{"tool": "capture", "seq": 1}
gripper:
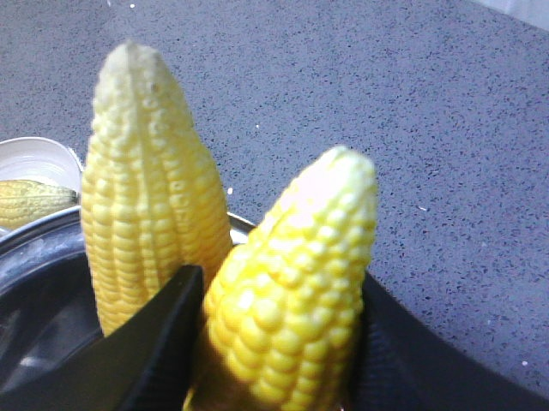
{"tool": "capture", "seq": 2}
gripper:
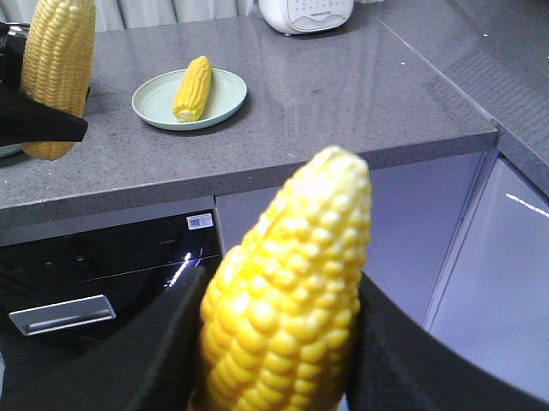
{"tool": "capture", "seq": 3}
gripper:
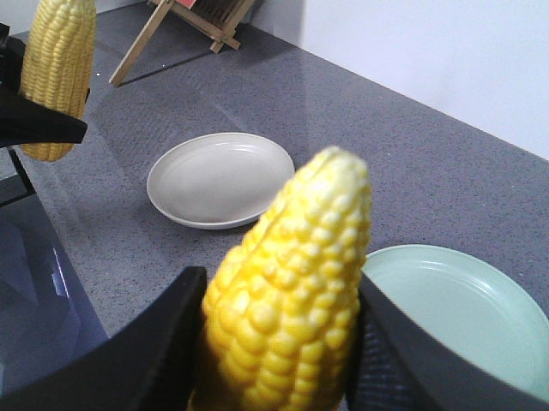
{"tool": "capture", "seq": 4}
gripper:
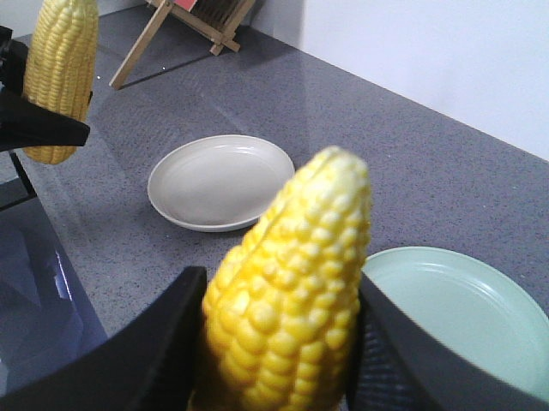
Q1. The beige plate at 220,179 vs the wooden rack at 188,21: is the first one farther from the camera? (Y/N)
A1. N

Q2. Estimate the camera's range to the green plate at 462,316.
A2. About 16.4 inches

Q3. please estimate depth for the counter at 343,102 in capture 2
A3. About 29.8 inches

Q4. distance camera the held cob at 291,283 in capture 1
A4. About 3.3 inches

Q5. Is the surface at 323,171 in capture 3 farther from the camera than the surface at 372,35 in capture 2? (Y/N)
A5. N

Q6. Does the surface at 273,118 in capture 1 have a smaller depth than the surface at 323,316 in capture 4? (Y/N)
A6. N

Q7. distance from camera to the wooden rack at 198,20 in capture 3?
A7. About 37.2 inches

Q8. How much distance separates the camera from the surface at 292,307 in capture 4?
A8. About 3.3 inches

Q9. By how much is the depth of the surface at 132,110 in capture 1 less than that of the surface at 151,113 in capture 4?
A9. 28.0 inches

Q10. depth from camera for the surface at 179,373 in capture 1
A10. About 3.7 inches

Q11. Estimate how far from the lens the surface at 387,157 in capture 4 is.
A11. About 25.4 inches

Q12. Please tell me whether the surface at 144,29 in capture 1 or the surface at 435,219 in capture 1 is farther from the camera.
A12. The surface at 144,29 in capture 1

